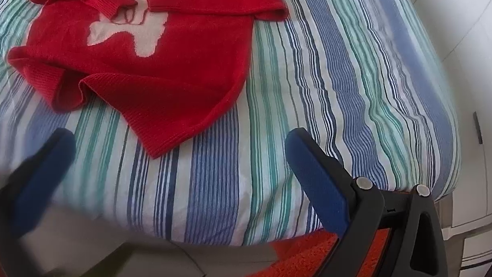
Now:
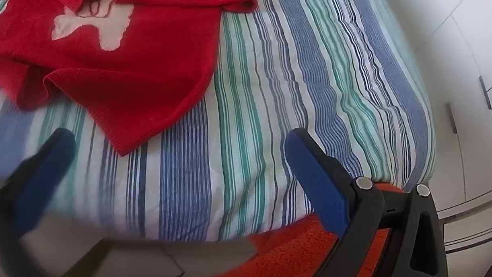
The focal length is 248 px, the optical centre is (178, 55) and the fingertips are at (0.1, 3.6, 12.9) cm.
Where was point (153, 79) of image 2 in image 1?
[186, 85]
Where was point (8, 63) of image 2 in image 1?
[43, 66]
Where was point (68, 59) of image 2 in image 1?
[103, 64]
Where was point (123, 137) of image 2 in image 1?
[155, 141]
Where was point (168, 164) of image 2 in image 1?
[198, 168]
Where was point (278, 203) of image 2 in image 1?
[303, 209]
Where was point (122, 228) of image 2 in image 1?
[149, 229]
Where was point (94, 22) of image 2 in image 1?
[129, 29]
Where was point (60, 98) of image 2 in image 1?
[95, 101]
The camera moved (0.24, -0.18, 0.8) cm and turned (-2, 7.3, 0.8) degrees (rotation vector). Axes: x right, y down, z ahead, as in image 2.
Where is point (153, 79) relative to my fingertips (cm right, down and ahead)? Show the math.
In image 1: (186, 85)
Lens distortion: small
With the camera's turn undone = (186, 85) rotated by (2, -7.3, -0.8) degrees = (155, 76)
Shift in y = 76 - 79 = -3 px, too small to triangulate
Depth ≈ 27.8 cm
Right of the camera = (x - centre x) · depth / focal length = (153 - 178) · 27.8 / 248 = -2.8 cm
Down from the camera = (y - centre y) · depth / focal length = (79 - 55) · 27.8 / 248 = 2.7 cm
From the fingertips = (right, down, depth) - fingertips = (-2.8, 2.7, 27.8) - (0.1, 3.6, 12.9) = (-2.9, -0.9, 14.9) cm
Would closing now pinch that exact spot? no
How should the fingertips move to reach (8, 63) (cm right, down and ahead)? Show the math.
In image 1: (43, 66)
Lens distortion: too large to triangulate
Depth ≈ 26.3 cm
Right of the camera ≈ -21.8 cm
Down from the camera ≈ 1.0 cm
From the fingertips = (right, down, depth) - fingertips = (-21.8, 1.0, 26.3) - (0.1, 3.6, 12.9) = (-21.9, -2.6, 13.4) cm
Would closing now pinch that exact spot? no
